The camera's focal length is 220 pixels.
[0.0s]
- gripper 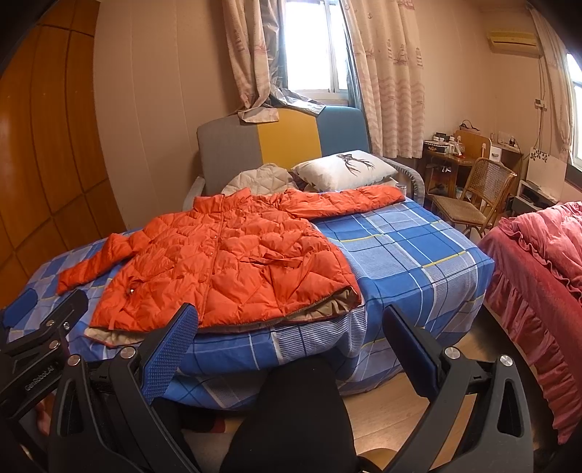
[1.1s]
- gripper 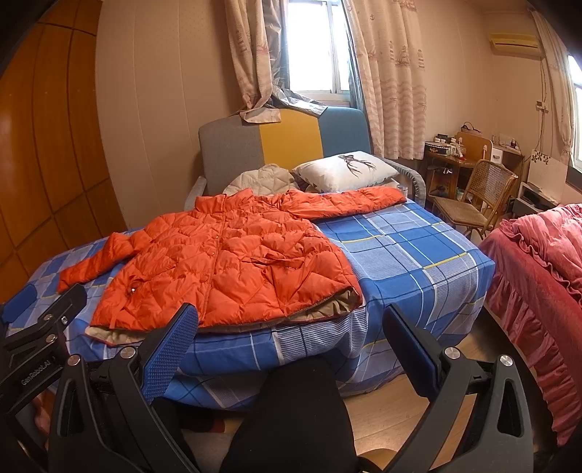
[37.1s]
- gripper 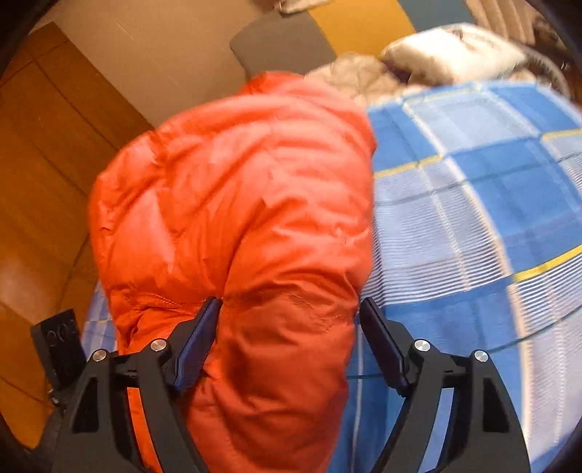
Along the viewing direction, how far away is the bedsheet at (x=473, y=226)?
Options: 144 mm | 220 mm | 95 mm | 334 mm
144 mm

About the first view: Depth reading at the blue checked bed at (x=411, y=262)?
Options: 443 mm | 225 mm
443 mm

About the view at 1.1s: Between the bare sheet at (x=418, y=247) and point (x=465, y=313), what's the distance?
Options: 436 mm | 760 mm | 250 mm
250 mm

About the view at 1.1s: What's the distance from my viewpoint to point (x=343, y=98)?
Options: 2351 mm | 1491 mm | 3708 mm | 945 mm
1491 mm

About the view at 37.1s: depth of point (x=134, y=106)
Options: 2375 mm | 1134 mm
1134 mm

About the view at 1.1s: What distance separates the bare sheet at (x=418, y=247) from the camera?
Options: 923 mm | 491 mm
491 mm

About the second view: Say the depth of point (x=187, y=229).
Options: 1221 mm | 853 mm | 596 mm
596 mm

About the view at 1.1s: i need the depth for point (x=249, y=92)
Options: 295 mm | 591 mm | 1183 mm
1183 mm

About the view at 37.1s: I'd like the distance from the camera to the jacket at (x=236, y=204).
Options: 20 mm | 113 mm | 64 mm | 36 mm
113 mm

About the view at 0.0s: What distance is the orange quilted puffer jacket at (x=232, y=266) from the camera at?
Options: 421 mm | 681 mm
421 mm

